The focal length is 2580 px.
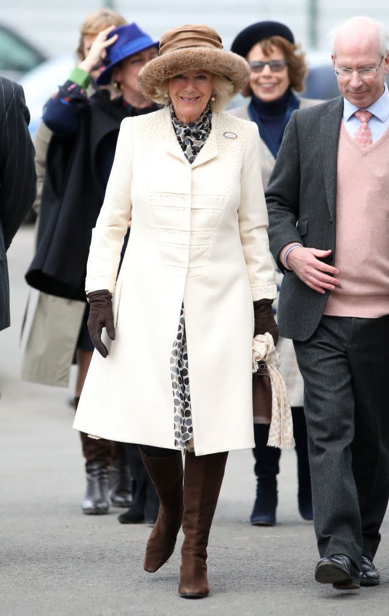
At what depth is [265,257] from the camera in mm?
9516

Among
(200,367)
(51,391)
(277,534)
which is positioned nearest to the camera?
(200,367)

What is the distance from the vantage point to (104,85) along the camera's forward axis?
1270cm

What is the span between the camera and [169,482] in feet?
31.3

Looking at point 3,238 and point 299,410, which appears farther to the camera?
point 299,410

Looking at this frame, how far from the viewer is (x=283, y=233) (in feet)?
32.0

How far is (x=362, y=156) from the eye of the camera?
370 inches

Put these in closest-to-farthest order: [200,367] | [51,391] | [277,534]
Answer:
1. [200,367]
2. [277,534]
3. [51,391]

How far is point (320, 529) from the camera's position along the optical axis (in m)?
9.25

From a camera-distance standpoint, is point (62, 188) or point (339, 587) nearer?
point (339, 587)

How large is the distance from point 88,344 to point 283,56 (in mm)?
1808

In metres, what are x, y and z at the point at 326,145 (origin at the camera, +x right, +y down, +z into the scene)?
(0.49, -0.60, 9.54)

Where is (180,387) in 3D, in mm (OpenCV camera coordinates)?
(-49, 287, 9258)

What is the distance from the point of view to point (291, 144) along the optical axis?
9.87 m

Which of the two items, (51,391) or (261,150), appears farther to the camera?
(51,391)

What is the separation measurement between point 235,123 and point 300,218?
46 cm

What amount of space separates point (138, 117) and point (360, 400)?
1352 millimetres

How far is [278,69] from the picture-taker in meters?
12.8

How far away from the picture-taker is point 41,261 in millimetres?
12766

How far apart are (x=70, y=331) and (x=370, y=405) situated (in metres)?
3.95

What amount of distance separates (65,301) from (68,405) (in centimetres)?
666

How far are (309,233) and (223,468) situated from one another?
3.18ft

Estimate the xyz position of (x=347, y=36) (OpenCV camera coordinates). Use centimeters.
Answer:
(55, -98, 931)
